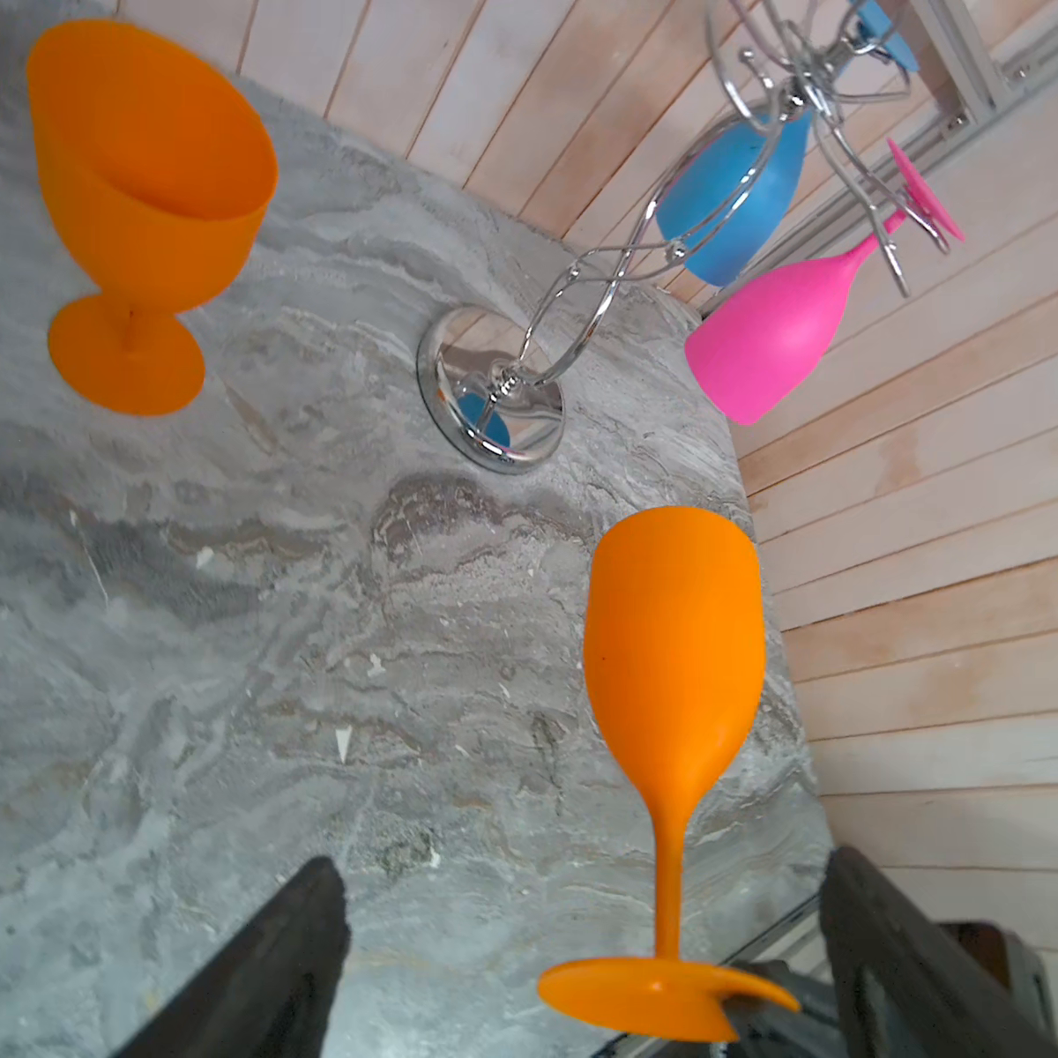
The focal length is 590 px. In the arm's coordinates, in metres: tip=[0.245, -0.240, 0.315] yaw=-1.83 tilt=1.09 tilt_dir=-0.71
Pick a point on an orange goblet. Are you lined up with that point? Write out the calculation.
Orange goblet: pixel (154, 152)
Where the gripper would land if it went straight down: (195, 871)
Offset right in the picture ≈ -0.107 m
Offset up in the picture ≈ 0.283 m
Picture right, in the arm's axes = (cos(yaw), sin(yaw)) = (cos(-1.83), sin(-1.83)) = (-0.256, -0.967)
Picture up, in the arm's axes = (-sin(yaw), cos(yaw)) = (0.967, -0.256)
Move = offset right × picture right + offset up × picture up = -0.107 × (-0.256, -0.967) + 0.283 × (0.967, -0.256) = (0.301, 0.031) m
Goal = tip + move = (0.245, -0.240) + (0.301, 0.031) = (0.546, -0.209) m
Length of the move = √(0.301² + 0.031²) = 0.303 m
Lined up (within 0.02 m)? 0.303 ≥ 0.02, so no
